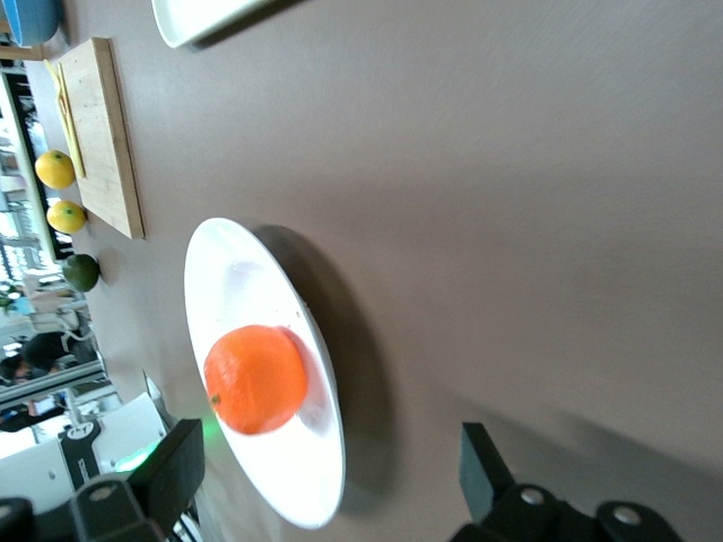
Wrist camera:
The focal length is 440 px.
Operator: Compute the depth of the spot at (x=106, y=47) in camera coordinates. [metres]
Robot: 0.496
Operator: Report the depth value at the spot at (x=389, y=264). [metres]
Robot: 0.217
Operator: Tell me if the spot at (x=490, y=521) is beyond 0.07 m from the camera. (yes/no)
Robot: yes
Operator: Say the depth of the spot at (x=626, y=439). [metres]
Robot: 0.146
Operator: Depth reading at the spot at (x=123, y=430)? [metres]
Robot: 0.705
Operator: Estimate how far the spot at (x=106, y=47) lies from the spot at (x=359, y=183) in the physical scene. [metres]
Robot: 0.455
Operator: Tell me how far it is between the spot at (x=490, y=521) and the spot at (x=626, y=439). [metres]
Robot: 0.080
